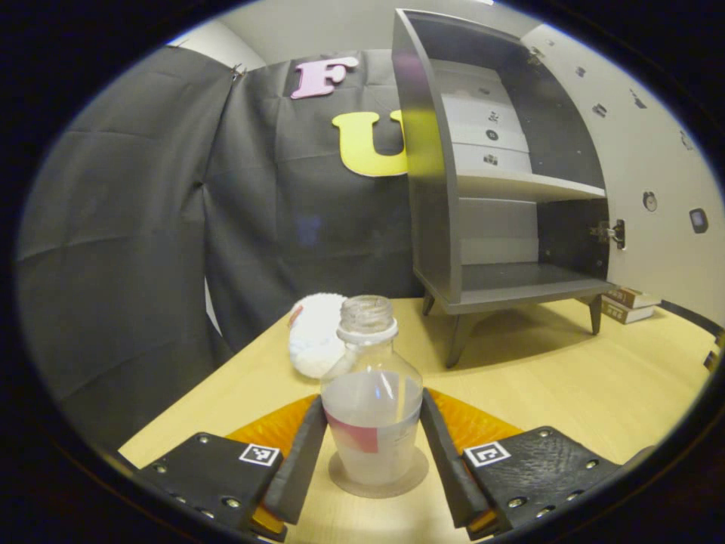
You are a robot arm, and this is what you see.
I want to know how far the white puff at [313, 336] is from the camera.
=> Its depth is about 33.8cm.
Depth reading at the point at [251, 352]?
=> 44.0cm.
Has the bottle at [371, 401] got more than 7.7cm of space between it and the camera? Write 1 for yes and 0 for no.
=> 1
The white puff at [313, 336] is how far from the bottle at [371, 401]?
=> roughly 24.8cm
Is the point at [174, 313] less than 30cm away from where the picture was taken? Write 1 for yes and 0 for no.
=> 0
